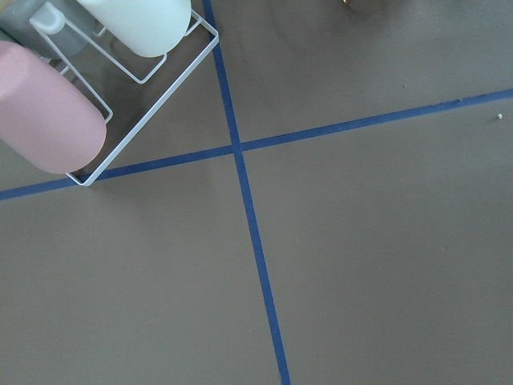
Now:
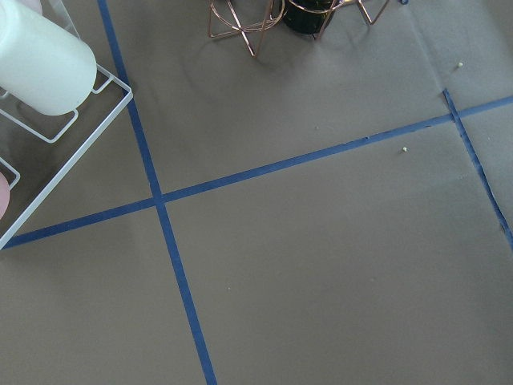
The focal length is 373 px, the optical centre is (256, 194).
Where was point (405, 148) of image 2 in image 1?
[500, 115]
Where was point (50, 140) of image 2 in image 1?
[140, 81]
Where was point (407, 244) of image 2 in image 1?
[486, 217]
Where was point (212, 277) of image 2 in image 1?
[282, 228]
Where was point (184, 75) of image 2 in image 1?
[271, 21]
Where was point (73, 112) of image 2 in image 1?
[163, 55]
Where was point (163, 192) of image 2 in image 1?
[241, 141]
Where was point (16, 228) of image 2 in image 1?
[108, 162]
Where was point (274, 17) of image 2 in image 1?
out of view
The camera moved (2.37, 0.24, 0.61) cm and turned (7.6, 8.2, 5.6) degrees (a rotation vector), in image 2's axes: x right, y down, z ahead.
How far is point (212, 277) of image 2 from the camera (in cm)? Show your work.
Match in image 1: (282, 228)
Lens distortion: small
Without the rotation = (282, 228) rotated by (-7.6, -8.2, -5.6) degrees = (234, 279)
Shift in x = 234 - 212 = 22 px
Pixels from centre = 234 - 256 = -22 px
Depth = (focal length * move right - pixels from centre * move ahead) / shift = (373 * 2.37 - (-22) * 0.61) / 22 = (884.01 - (-13.42)) / 22 = 897.43 / 22 = 40.8 cm
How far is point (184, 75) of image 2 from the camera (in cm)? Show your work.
Match in image 1: (271, 21)
Lens distortion: small
Without the rotation = (271, 21) rotated by (-7.6, -8.2, -5.6) degrees = (204, 79)
Shift in x = 204 - 184 = 20 px
Pixels from centre = 204 - 256 = -52 px
Depth = (focal length * move right - pixels from centre * move ahead) / shift = (373 * 2.37 - (-52) * 0.61) / 20 = (884.01 - (-31.72)) / 20 = 915.73 / 20 = 45.8 cm
